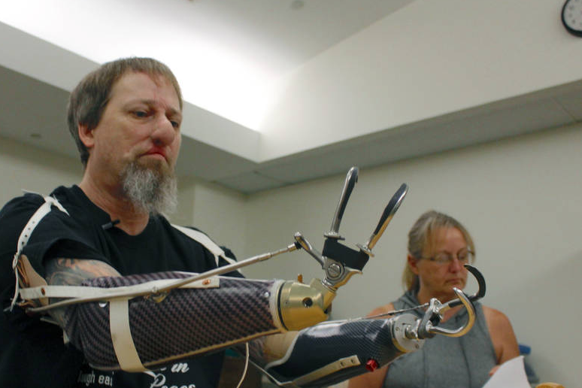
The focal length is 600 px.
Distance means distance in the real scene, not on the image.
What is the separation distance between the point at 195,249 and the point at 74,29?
2.34 metres

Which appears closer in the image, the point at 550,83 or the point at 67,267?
the point at 67,267

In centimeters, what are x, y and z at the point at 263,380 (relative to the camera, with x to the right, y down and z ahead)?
(-19, 128, 408)

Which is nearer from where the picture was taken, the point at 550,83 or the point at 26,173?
the point at 550,83

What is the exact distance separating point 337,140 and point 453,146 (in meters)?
0.69

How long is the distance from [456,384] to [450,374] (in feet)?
0.11

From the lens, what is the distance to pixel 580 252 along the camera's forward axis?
3.11 m

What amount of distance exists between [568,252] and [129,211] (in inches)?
104

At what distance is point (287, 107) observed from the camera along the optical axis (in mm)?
3956

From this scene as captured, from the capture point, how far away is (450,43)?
3189mm

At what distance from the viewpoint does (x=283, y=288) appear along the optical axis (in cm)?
67

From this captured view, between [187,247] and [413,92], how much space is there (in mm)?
2313

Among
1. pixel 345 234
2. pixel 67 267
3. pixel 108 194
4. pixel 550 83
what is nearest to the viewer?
pixel 67 267

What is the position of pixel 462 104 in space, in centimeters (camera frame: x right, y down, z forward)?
(86, -45, 308)

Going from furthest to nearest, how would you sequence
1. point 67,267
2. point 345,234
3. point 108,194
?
point 345,234, point 108,194, point 67,267

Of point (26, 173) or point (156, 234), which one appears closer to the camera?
point (156, 234)

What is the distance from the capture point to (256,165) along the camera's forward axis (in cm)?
414

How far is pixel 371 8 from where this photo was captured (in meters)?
3.38

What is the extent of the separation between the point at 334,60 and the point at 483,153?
1049mm

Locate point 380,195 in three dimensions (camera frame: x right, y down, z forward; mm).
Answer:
(593, 9, 4010)

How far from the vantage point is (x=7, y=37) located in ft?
9.36

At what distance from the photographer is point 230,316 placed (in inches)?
26.3

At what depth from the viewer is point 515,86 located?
9.56 ft
